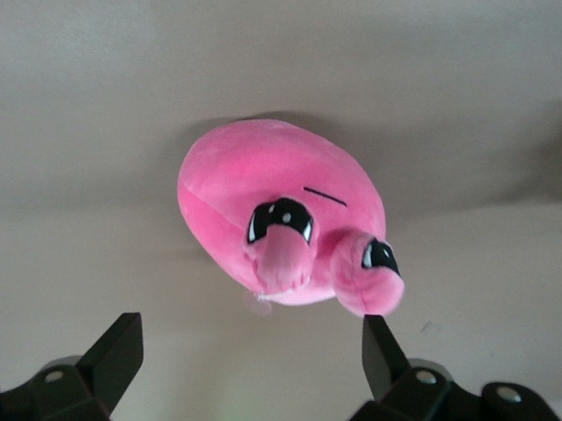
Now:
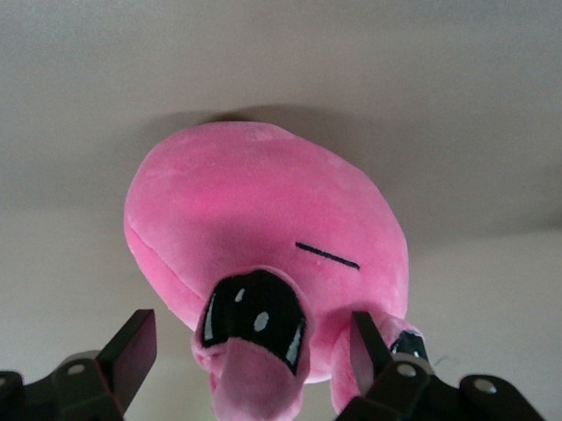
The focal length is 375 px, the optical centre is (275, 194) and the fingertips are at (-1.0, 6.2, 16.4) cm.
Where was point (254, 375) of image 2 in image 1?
[285, 241]
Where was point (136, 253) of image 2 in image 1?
[189, 211]
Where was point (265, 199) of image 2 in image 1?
[282, 161]
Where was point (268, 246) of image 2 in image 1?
[286, 189]
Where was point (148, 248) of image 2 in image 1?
[201, 201]
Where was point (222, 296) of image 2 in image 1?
[260, 211]
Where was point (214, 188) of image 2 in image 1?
[248, 155]
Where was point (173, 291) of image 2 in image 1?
[220, 229]
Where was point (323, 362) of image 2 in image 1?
[325, 269]
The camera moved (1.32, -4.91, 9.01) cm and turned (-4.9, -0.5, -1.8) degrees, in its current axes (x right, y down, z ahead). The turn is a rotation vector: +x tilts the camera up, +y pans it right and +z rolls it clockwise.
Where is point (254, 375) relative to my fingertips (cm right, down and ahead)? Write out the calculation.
In image 1: (285, 241)
Lens distortion: small
Corrected for the turn = (285, 241) rotated by (4.9, 0.5, 1.8) degrees = (287, 209)
Disparity in y = 209 - 375 = -166 px
Pixels from centre = 209 - 194 = 15 px
Depth = (focal length * move down - pixels from centre * move ahead) / disparity = (375 * (-4.91) - 15 * 9.01) / (-166) = (-1841.25 - 135.15) / (-166) = -1976.4 / (-166) = 11.9 cm
Right of the camera = (x - centre x) * depth / focal length = (254 - 275) * 11.9 / 375 = -0.7 cm
Down from the camera = (y - centre y) * depth / focal length = (375 - 194) * 11.9 / 375 = 5.7 cm
Offset = (right, down, depth) - fingertips = (-0.7, 5.7, 11.9) - (-1.0, 6.2, 16.4) = (0.3, -0.5, -4.5) cm
Between the fingers? maybe
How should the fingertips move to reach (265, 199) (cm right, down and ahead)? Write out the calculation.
In image 1: (282, 161)
Lens distortion: small
Corrected for the turn = (282, 161) rotated by (4.9, 0.5, 1.8) degrees = (287, 129)
Disparity in y = 129 - 199 = -70 px
Pixels from centre = 129 - 194 = -65 px
Depth = (focal length * move down - pixels from centre * move ahead) / disparity = (375 * (-4.91) - (-65) * 9.01) / (-70) = (-1841.25 - (-585.65)) / (-70) = -1255.6 / (-70) = 17.9 cm
Right of the camera = (x - centre x) * depth / focal length = (265 - 275) * 17.9 / 375 = -0.5 cm
Down from the camera = (y - centre y) * depth / focal length = (199 - 194) * 17.9 / 375 = 0.2 cm
Offset = (right, down, depth) - fingertips = (-0.5, 0.2, 17.9) - (-1.0, 6.2, 16.4) = (0.5, -6.0, 1.5) cm
Between the fingers? no
